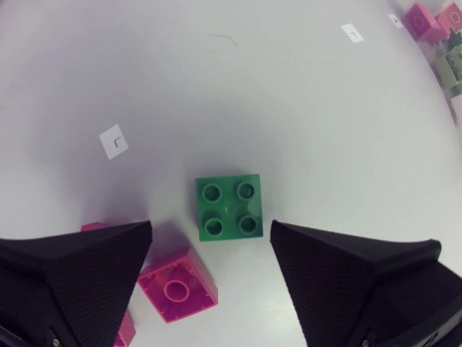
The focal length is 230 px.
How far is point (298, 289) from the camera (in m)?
0.080
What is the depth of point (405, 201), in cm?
12.4
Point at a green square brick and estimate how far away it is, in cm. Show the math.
Position in the image: (228, 208)
Endpoints: (196, 210), (261, 205)
Size in the image = sqrt((261 - 196)**2 + (210 - 205)**2) = 65 px
True size ~ 3.1 cm
Distance from the camera = focal length * true size / size in the image = 230 * 3.1 / 65 = 11.0 cm
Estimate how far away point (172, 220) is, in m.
0.126
